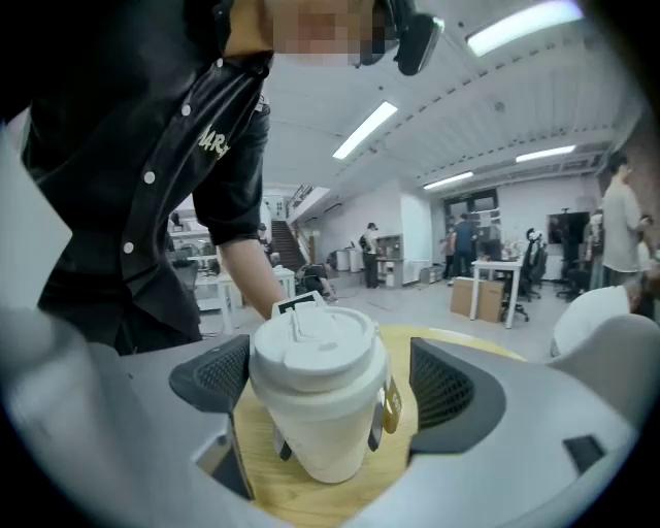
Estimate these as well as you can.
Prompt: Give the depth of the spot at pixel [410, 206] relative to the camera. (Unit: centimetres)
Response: 381 centimeters.

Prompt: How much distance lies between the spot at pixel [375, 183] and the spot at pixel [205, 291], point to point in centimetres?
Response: 535 centimeters.

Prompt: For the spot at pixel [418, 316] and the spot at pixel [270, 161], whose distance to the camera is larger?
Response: The spot at pixel [270, 161].

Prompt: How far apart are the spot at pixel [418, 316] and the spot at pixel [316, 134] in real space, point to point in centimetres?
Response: 333 centimeters.

